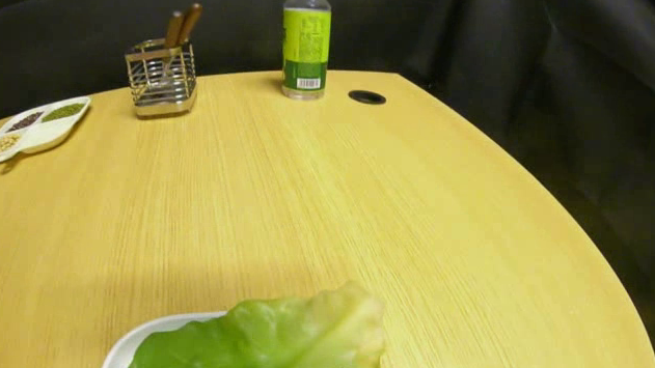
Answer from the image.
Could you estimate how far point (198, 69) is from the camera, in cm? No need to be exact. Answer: Roughly 59 cm from the viewpoint.
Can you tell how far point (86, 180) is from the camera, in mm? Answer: 276 mm.
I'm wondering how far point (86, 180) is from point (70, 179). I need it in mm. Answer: 23 mm or so.
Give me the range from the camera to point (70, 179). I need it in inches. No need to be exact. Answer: Around 11 in.
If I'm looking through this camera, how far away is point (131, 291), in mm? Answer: Approximately 181 mm.
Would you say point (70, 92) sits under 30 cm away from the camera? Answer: no
